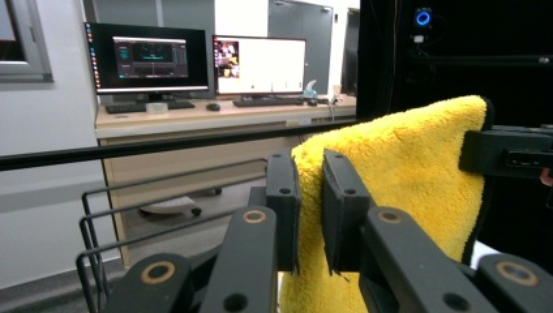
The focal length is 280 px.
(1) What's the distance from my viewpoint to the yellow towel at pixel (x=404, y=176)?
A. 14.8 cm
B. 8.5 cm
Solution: A
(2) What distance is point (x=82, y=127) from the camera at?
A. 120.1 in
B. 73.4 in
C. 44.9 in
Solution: C
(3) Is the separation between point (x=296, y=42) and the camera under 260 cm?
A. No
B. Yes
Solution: B
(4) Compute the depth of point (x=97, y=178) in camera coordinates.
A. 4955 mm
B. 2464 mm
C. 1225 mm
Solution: C
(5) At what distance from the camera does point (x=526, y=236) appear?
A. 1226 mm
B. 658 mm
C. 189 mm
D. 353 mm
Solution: A
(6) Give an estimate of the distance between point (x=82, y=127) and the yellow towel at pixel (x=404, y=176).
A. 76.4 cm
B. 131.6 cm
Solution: B
